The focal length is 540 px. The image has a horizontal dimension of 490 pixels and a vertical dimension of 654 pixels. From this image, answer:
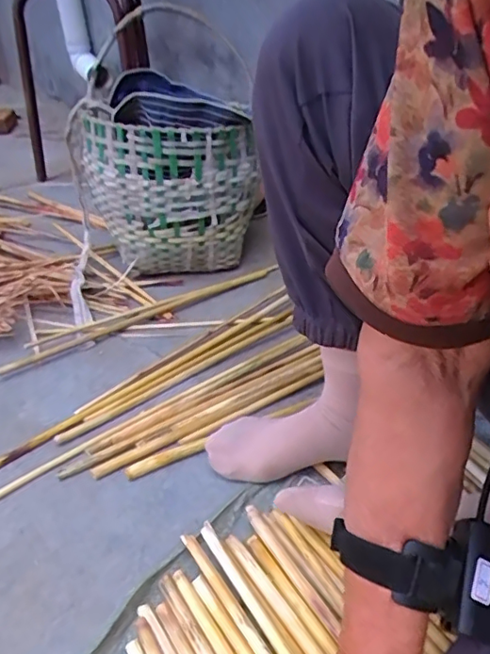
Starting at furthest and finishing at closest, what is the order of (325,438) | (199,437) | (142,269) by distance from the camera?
(142,269) → (199,437) → (325,438)

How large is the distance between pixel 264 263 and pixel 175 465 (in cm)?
51.7

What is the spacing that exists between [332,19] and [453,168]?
0.542 feet

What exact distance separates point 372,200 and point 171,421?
0.397 metres

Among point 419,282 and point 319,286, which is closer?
point 419,282

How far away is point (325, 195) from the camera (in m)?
0.374

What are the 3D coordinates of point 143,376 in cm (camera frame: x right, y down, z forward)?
(-12.7, 6.2, 68.5)

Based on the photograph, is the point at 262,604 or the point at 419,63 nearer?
the point at 419,63

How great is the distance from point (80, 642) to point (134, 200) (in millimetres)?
594

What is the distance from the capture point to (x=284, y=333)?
2.501ft

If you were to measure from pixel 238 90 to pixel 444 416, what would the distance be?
3.609 feet

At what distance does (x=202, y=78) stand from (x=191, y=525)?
1070 millimetres

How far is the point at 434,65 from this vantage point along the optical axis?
0.225 meters

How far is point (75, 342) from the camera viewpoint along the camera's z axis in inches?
29.69

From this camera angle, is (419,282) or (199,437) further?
(199,437)

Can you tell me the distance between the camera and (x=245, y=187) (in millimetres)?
854

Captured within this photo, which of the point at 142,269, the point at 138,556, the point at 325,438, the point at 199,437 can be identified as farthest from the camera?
the point at 142,269

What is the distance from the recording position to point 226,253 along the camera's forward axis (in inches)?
35.97

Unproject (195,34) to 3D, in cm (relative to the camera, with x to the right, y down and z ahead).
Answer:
(-12.1, -71.4, 131.2)

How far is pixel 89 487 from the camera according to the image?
0.547 m

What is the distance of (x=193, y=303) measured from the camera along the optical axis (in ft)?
2.782

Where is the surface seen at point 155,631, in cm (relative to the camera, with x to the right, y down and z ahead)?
(-6.7, 22.6, 40.8)

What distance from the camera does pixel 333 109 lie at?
34.7cm
